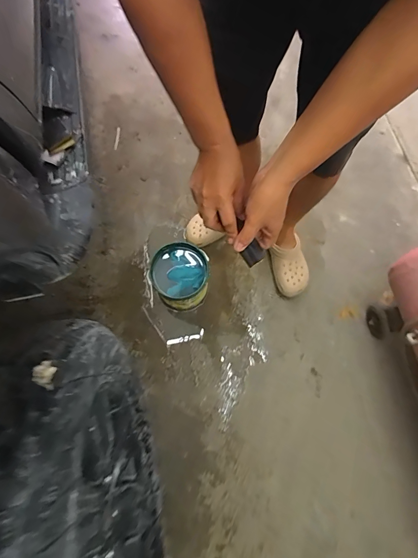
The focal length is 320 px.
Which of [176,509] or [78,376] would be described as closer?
[78,376]

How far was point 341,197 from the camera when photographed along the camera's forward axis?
121.7 cm

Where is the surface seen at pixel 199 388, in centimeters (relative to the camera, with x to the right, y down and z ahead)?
(-3.2, 34.4, 104.8)

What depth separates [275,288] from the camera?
111.8cm

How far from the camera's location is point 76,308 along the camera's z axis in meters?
1.077

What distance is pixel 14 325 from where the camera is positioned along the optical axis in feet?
3.228

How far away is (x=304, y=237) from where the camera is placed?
118.4 cm

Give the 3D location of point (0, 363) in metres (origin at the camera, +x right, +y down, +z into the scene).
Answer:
(-0.303, 0.121, 0.460)

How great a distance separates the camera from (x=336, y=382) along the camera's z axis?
1.043m

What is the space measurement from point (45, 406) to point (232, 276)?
797 millimetres

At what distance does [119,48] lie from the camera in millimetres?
1555

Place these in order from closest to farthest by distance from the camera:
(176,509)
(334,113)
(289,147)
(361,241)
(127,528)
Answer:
(334,113), (289,147), (127,528), (176,509), (361,241)

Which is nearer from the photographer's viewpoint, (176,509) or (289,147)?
(289,147)

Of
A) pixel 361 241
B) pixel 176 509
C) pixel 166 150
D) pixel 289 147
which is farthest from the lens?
pixel 166 150

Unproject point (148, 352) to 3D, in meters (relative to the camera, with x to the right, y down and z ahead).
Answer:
(-0.200, 0.237, 1.062)

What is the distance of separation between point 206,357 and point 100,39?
157.1 cm

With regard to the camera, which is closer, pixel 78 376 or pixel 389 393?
pixel 78 376

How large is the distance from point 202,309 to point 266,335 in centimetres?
22.4

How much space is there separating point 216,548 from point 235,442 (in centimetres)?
26.5

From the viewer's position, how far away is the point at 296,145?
1.384 ft

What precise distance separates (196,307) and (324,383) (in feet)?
1.516

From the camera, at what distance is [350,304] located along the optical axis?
1.106m

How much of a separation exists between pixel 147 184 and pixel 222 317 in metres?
0.588
